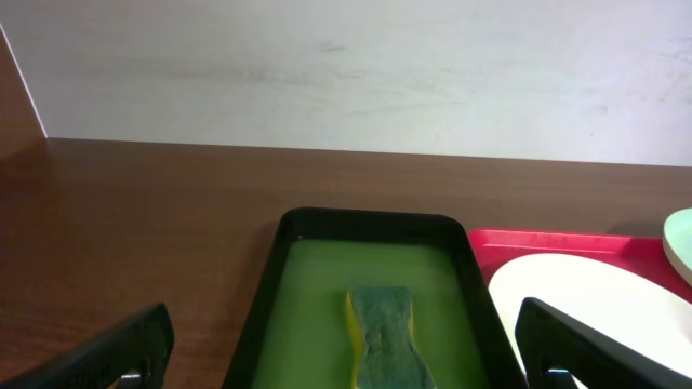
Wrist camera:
Query: distance from camera to the white plate @ (589, 297)?
Result: 0.330 meters
Query: Along the gripper's pointing direction, would the sponge @ (381, 330) lie beyond a 0.058 meters advance? Answer yes or no.
Result: yes
Query: Find the gripper displacement, left-right and up-down in the camera view, that aligns it with the sponge @ (381, 330).
Result: right 0.026 meters, down 0.133 meters
Query: Which way must you shift to be aligned with the white plate @ (589, 297): left or right?
Result: right
